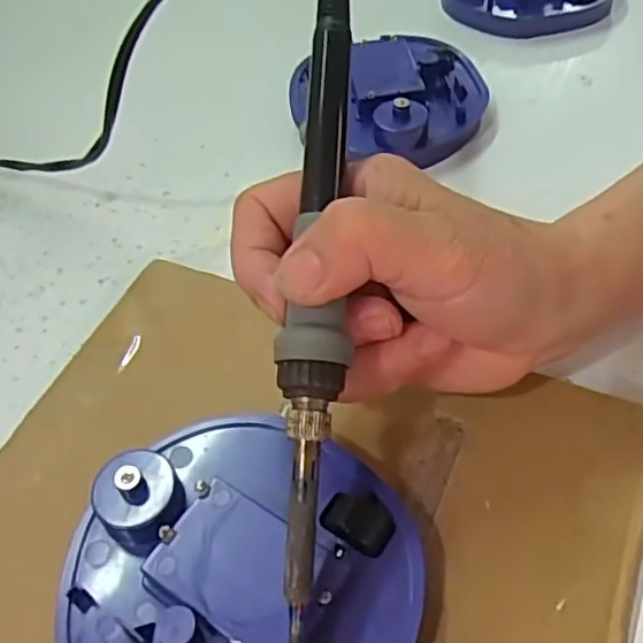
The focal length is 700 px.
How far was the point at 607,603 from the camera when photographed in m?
0.224

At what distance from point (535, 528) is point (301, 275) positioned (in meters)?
0.122

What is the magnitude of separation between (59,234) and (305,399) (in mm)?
214

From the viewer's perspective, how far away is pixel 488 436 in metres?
0.260

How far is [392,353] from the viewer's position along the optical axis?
0.725 feet

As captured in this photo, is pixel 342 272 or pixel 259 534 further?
pixel 259 534

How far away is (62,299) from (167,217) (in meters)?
0.067

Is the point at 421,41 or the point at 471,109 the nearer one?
the point at 471,109

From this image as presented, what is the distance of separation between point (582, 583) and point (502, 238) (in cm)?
11.5

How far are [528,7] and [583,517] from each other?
0.326 m

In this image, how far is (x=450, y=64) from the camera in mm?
394

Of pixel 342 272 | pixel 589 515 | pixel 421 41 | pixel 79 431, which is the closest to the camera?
pixel 342 272

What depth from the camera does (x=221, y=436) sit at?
250 mm

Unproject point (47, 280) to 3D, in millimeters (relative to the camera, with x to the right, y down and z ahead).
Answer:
(-133, -20, 333)

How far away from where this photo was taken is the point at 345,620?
211mm

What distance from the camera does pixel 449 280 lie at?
196 mm

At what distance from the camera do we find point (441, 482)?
25.0 centimetres

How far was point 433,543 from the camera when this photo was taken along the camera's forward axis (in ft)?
0.773

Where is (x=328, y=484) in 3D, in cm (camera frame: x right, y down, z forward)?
(0.2, 5.5, 23.7)

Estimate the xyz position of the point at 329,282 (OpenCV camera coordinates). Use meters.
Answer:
(0.002, -0.011, 0.191)

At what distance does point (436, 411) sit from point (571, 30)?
296 millimetres

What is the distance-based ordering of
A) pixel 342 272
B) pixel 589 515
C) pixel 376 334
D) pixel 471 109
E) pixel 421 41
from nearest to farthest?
pixel 342 272, pixel 376 334, pixel 589 515, pixel 471 109, pixel 421 41
